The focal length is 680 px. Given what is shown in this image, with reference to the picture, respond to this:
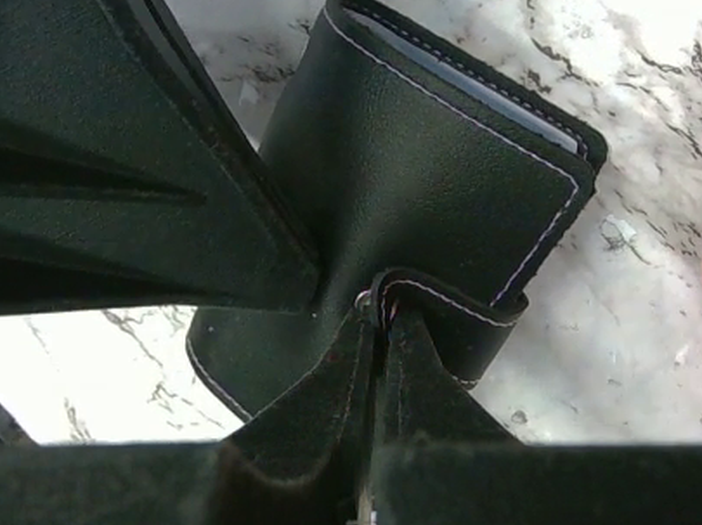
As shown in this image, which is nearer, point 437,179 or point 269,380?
point 437,179

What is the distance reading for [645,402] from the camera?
6.21 inches

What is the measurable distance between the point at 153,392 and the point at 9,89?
145 mm

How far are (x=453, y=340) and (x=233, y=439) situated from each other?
7.2 cm

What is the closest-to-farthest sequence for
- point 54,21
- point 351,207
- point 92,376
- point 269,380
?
point 54,21 → point 351,207 → point 269,380 → point 92,376

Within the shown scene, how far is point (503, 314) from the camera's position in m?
0.14

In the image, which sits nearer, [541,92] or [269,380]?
[541,92]

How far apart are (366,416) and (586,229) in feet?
0.28

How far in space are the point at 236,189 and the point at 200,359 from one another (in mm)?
73

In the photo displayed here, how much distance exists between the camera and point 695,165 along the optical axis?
0.14m

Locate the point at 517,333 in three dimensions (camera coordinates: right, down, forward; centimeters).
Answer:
(4.2, 1.8, 16.8)

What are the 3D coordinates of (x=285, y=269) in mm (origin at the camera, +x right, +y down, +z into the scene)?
(-13, 1, 144)

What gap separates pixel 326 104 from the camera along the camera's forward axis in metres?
0.15

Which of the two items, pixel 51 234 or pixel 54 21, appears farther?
pixel 51 234

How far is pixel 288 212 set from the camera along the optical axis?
144mm

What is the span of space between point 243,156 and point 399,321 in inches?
1.72

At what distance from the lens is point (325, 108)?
15.0 cm

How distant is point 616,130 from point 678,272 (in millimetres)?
35

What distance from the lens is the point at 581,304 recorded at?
0.16m

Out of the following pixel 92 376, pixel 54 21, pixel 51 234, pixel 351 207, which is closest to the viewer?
pixel 54 21

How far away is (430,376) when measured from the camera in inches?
4.05

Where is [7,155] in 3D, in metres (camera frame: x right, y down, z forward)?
(-0.056, -0.018, 0.115)

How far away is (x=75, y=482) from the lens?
0.03 meters
